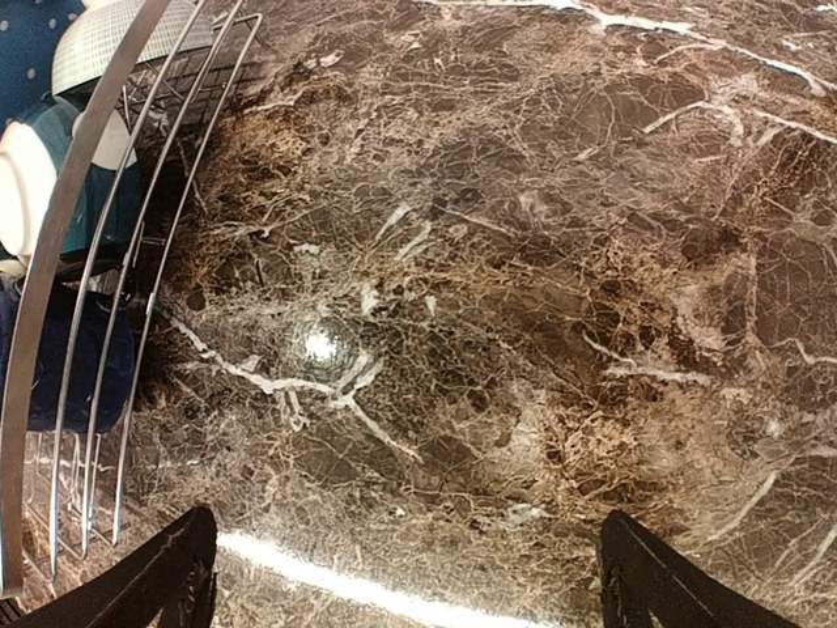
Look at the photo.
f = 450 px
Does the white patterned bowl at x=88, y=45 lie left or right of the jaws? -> The answer is left.
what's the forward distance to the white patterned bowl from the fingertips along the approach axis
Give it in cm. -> It's 15.2 cm.
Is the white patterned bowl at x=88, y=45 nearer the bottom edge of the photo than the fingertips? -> No.
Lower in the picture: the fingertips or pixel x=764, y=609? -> In the picture, pixel x=764, y=609 appears lower than the fingertips.
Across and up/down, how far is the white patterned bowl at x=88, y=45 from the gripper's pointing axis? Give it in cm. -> It's 17.2 cm left and 14.6 cm up in the gripper's frame.
